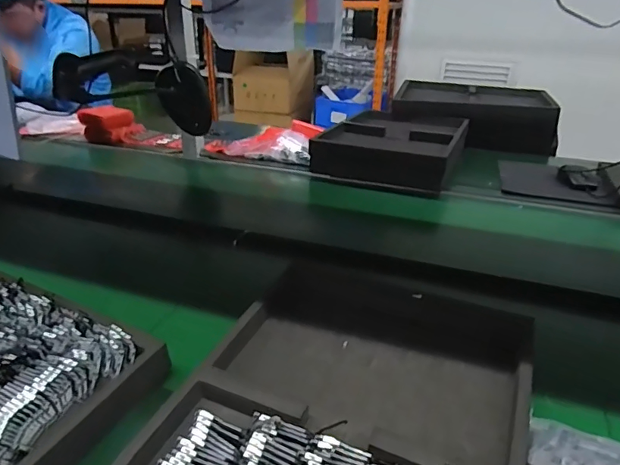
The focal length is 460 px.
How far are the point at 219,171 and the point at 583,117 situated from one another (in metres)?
1.947

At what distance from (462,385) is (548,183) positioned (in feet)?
2.309

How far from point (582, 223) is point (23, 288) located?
91.4 cm

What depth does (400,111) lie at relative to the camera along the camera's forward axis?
4.280 feet

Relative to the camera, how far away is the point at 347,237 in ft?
3.520

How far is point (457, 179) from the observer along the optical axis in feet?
3.454

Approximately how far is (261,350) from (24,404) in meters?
0.223

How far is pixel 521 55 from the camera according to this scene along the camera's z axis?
8.098 ft

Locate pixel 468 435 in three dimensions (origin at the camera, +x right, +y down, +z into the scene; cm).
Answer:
(13.8, 17.7, 40.5)

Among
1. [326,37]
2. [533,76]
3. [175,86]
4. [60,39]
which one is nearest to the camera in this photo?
[326,37]

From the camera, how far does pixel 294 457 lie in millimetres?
370

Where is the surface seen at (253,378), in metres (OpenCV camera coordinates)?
(-0.056, 0.144, 0.457)

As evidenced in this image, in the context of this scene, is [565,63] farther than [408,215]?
Yes

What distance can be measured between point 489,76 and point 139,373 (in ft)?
8.769

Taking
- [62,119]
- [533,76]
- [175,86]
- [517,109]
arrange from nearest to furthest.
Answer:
[175,86]
[517,109]
[62,119]
[533,76]

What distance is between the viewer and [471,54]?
2.601 meters

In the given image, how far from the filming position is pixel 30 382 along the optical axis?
431mm

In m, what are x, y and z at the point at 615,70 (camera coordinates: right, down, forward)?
(1.375, -0.730, 2.089)

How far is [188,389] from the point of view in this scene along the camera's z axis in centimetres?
43.1

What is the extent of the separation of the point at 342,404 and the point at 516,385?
0.539ft

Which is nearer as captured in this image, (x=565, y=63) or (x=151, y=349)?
(x=151, y=349)

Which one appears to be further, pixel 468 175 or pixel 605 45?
pixel 605 45

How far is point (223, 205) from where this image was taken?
1.157m
